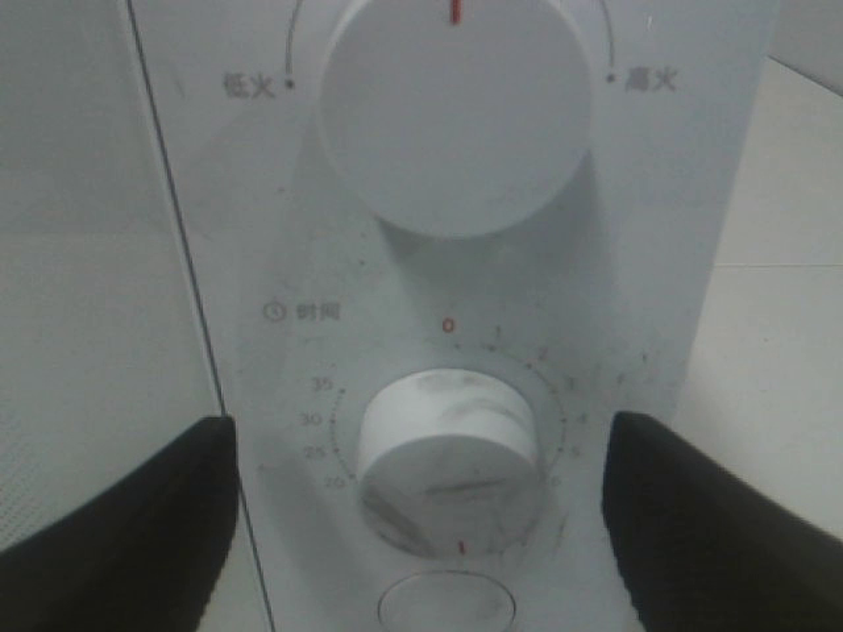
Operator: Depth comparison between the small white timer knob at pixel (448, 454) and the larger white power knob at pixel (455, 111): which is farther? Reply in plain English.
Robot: The small white timer knob.
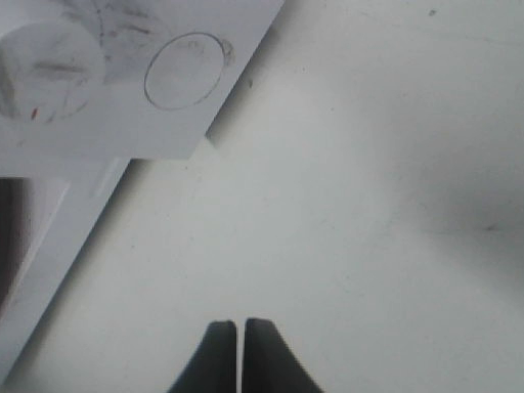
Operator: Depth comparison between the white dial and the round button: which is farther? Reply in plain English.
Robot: The round button.
